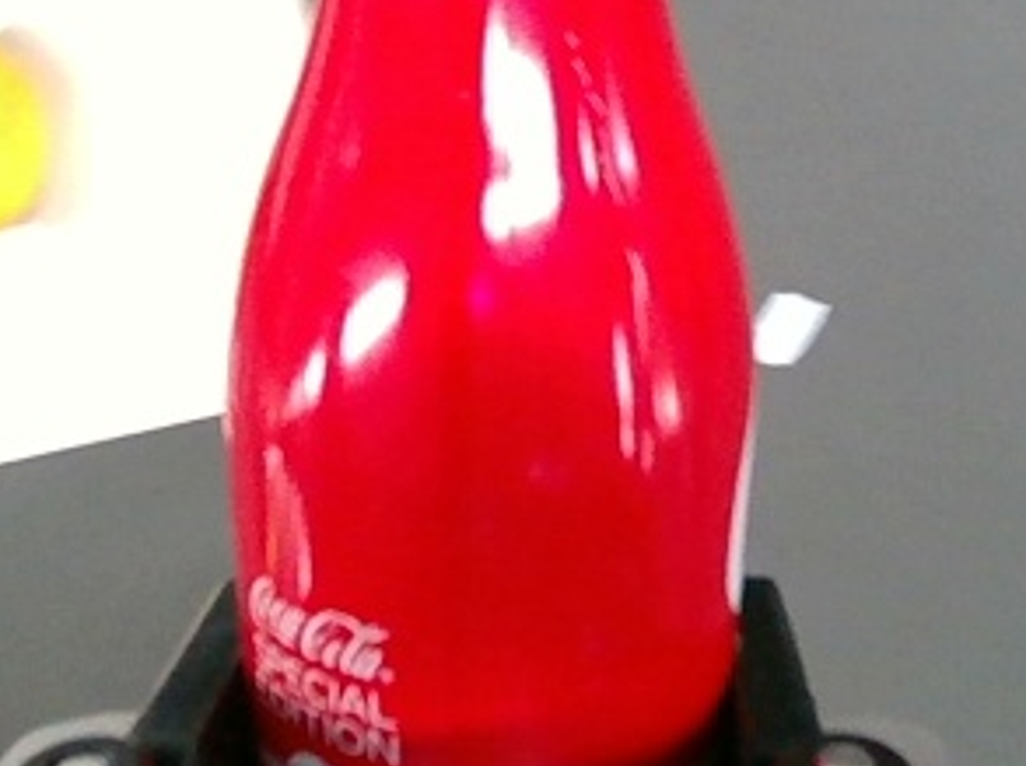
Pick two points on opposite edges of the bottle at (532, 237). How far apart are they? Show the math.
Physical size ≈ 4.2 cm
Endpoints: (250, 237), (733, 237)
Size in pixels = 733 − 250 = 483 px
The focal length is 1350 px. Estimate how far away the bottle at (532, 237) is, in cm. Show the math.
Depth = focal length × physical size / size in pixels = 1350 × 4.2 / 483 = 11.7 cm
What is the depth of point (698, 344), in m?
0.116
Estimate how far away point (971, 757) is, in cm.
56.3
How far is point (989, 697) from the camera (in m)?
0.560
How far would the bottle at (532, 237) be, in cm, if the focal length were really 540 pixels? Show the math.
Depth = focal length × physical size / size in pixels = 540 × 4.2 / 483 = 4.7 cm
